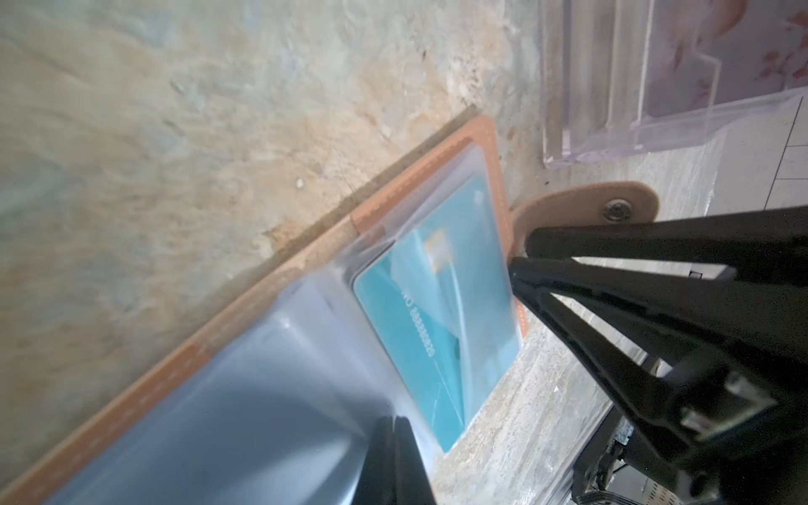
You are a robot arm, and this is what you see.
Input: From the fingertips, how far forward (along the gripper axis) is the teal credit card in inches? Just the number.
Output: 0.8
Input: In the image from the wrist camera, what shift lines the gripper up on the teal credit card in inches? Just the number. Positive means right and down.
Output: [0.6, -1.5]
